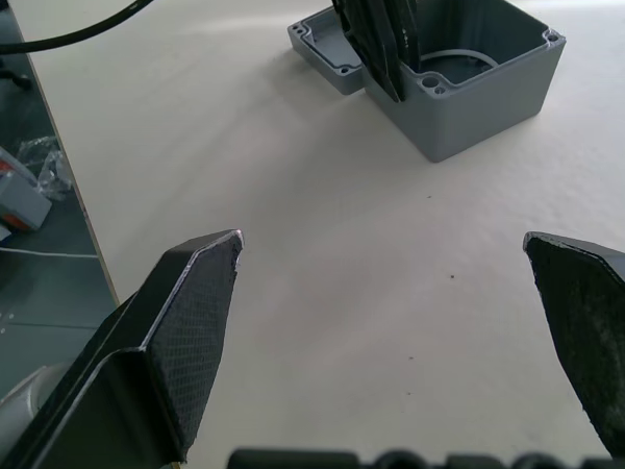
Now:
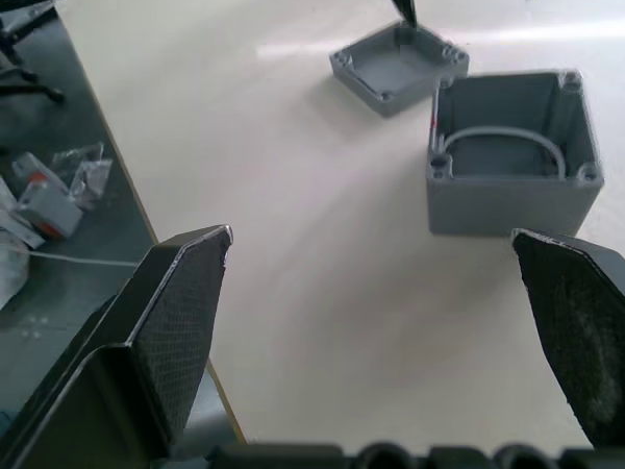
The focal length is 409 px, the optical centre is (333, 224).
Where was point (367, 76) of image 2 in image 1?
[326, 50]
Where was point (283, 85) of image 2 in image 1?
[239, 61]
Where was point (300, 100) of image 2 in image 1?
[256, 76]
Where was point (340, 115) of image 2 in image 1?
[297, 91]
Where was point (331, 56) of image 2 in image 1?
[290, 29]
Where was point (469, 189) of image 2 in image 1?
moved
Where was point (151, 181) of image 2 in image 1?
[92, 164]
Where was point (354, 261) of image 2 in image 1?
[303, 247]
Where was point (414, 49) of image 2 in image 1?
hidden
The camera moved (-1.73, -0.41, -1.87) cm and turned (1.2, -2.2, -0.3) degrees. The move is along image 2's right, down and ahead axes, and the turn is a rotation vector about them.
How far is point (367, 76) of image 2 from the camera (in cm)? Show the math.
Match in image 1: (326, 50)
Lens distortion: small
Without the rotation = (326, 50) rotated by (-1.2, 2.2, 0.3) degrees = (343, 60)
Disparity in x = 343 − 367 = -24 px
Pixels from centre = 343 − 333 = 10 px
Depth = (focal length × move right − pixels from centre × move ahead) ÷ disparity = (409 × (-1.73) − 10 × (-1.87)) ÷ (-24) = (-707.57 − (-18.7)) ÷ (-24) = -688.87 ÷ (-24) = 28.7 cm
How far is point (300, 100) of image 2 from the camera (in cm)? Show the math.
Match in image 1: (256, 76)
Lens distortion: small
Without the rotation = (256, 76) rotated by (-1.2, 2.2, 0.3) degrees = (273, 86)
Disparity in x = 273 − 300 = -27 px
Pixels from centre = 273 − 333 = -60 px
Depth = (focal length × move right − pixels from centre × move ahead) ÷ disparity = (409 × (-1.73) − (-60) × (-1.87)) ÷ (-27) = (-707.57 − 112.2) ÷ (-27) = -819.77 ÷ (-27) = 30.4 cm
